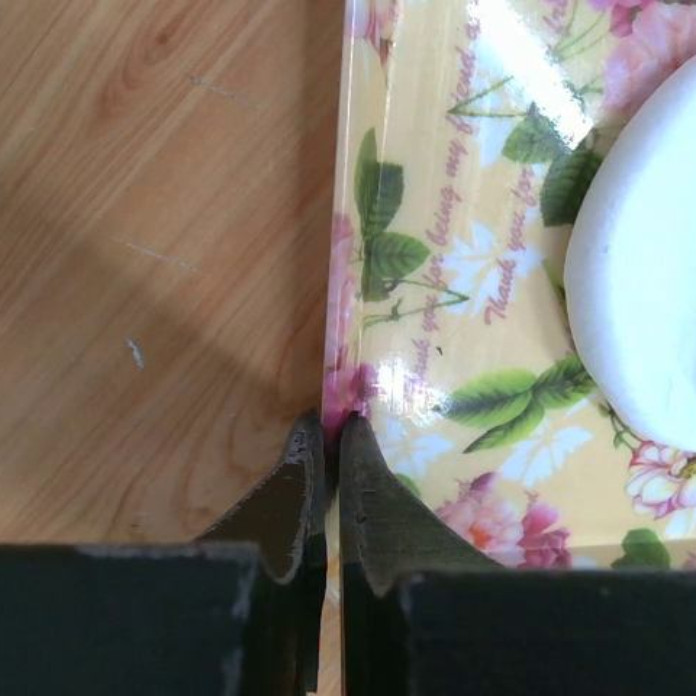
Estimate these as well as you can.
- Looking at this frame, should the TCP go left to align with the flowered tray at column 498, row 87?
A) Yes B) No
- B
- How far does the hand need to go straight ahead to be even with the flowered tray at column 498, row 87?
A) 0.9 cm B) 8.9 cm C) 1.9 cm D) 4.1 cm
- D
